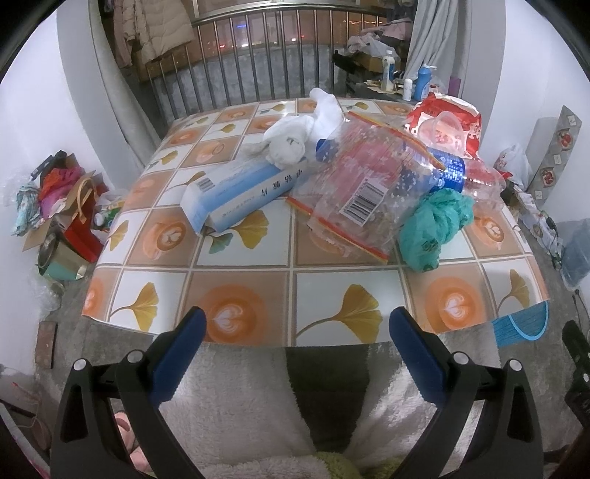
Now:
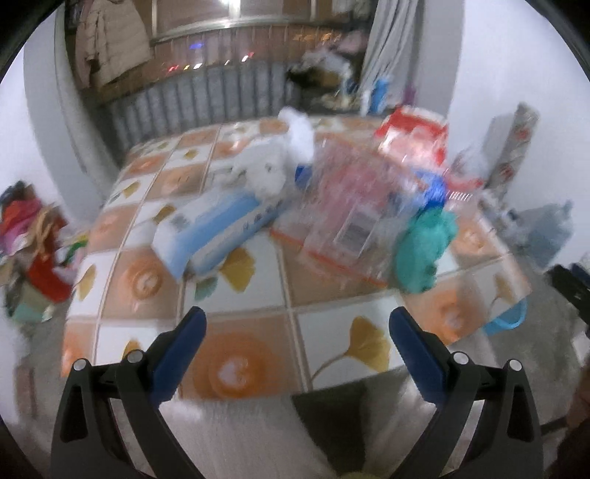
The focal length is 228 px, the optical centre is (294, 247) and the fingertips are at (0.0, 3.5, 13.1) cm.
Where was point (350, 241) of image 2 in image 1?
[356, 211]
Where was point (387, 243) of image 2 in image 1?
[393, 217]
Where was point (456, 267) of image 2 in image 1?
[469, 255]
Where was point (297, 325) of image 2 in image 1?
[294, 284]
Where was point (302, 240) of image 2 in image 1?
[313, 207]
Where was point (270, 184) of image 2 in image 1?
[288, 154]
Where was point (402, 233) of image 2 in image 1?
[410, 208]
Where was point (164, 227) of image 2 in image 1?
[191, 189]
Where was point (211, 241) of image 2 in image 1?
[229, 202]
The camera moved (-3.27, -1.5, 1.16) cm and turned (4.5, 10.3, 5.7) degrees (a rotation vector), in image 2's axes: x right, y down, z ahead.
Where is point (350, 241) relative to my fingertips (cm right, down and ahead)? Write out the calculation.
In image 1: (356, 211)
Lens distortion: small
With the camera's turn undone = (356, 211) rotated by (-4.5, -10.3, -5.7) degrees = (310, 226)
Disparity in x = 310 - 350 = -40 px
Pixels from centre = 310 - 294 = 16 px
Depth = (focal length * move right - pixels from centre * move ahead) / disparity = (228 * (-3.27) - 16 * 1.16) / (-40) = (-745.56 - 18.56) / (-40) = -764.12 / (-40) = 19.1 cm
Right of the camera = (x - centre x) * depth / focal length = (350 - 294) * 19.1 / 228 = 4.7 cm
Down from the camera = (y - centre y) * depth / focal length = (241 - 247) * 19.1 / 228 = -0.5 cm
Offset = (right, down, depth) - fingertips = (4.7, -0.5, 19.1) - (0.0, 3.5, 13.1) = (4.7, -4.0, 6.0) cm
Between the fingers? no
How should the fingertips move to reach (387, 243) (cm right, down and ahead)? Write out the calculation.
In image 1: (393, 217)
Lens distortion: small
With the camera's turn undone = (393, 217) rotated by (-4.5, -10.3, -5.7) degrees = (344, 229)
Disparity in x = 344 - 387 = -43 px
Pixels from centre = 344 - 294 = 50 px
Depth = (focal length * move right - pixels from centre * move ahead) / disparity = (228 * (-3.27) - 50 * 1.16) / (-43) = (-745.56 - 58) / (-43) = -803.56 / (-43) = 18.7 cm
Right of the camera ~ 8.1 cm
Down from the camera ~ -0.4 cm
Offset = (right, down, depth) - fingertips = (8.1, -0.4, 18.7) - (0.0, 3.5, 13.1) = (8.1, -3.9, 5.6) cm
Between the fingers? no
